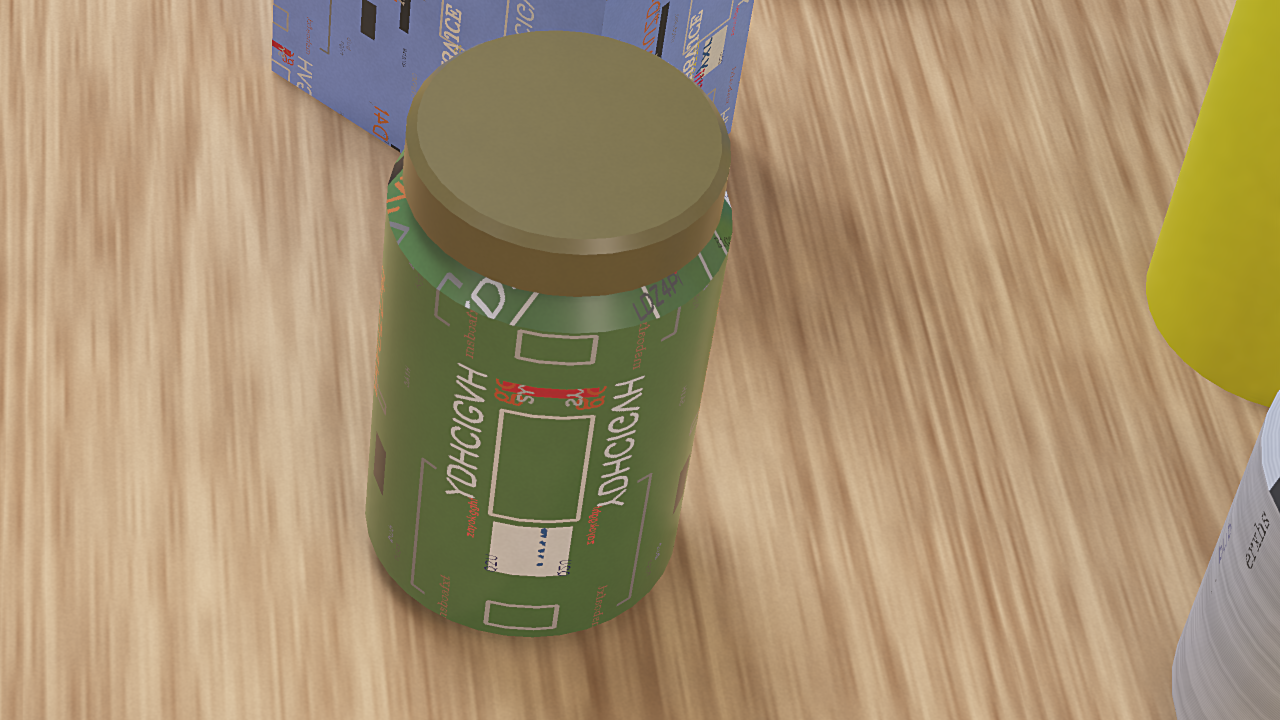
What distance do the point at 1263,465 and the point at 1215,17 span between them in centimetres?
24.9

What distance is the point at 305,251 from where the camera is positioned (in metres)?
0.709

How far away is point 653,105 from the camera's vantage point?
1.904ft

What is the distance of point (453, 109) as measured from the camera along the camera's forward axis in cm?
57.3

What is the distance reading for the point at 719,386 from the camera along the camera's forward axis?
0.694 meters

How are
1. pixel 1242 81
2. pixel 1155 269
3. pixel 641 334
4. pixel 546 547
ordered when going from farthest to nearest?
1. pixel 1155 269
2. pixel 1242 81
3. pixel 546 547
4. pixel 641 334

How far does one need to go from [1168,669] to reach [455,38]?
0.704ft

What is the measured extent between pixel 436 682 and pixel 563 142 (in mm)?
125

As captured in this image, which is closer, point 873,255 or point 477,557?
point 477,557

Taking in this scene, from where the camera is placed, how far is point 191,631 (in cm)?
63.0

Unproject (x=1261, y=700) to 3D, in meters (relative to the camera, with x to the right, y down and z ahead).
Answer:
(0.123, 0.067, 0.601)

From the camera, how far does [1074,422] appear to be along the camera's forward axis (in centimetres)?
69.9

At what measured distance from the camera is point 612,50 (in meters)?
0.590

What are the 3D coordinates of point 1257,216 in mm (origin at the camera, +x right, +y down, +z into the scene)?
(138, -32, 676)

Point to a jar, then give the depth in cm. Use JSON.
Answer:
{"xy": [544, 329], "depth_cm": 56.4}

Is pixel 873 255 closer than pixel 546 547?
No

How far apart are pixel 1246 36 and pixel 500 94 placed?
0.181 m

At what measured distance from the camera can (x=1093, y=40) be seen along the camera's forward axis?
794 millimetres
